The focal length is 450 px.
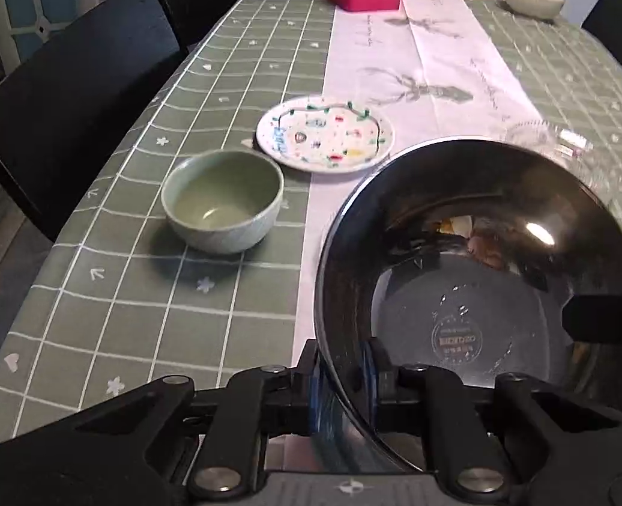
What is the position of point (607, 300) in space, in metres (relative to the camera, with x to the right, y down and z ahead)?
(0.098, 0.017, 0.126)

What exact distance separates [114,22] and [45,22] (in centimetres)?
126.8

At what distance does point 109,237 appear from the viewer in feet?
1.243

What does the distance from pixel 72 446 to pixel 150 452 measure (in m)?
0.014

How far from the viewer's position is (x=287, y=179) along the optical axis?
17.13 inches

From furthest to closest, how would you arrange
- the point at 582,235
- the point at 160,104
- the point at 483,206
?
the point at 160,104
the point at 483,206
the point at 582,235

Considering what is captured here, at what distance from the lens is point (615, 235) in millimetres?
148

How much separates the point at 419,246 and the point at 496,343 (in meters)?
0.053

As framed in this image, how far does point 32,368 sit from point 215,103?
1.238 feet

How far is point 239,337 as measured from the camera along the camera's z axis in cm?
31.9

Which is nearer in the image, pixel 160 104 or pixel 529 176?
pixel 529 176

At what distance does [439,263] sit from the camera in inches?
7.38

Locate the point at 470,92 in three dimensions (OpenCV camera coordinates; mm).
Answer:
(218, -222, 566)

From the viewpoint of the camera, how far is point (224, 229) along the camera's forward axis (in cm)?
31.4

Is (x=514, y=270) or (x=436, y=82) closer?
(x=514, y=270)

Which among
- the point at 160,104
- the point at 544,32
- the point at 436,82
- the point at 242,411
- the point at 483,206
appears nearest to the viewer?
the point at 242,411

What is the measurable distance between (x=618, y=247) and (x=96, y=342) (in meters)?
0.335

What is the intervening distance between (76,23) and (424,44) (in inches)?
21.11

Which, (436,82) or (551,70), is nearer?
(436,82)

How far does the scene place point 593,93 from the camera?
0.606m

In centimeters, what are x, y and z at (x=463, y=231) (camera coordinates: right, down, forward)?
(6.6, -0.9, 18.8)

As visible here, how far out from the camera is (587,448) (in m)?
0.058

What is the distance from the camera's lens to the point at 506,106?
546 millimetres
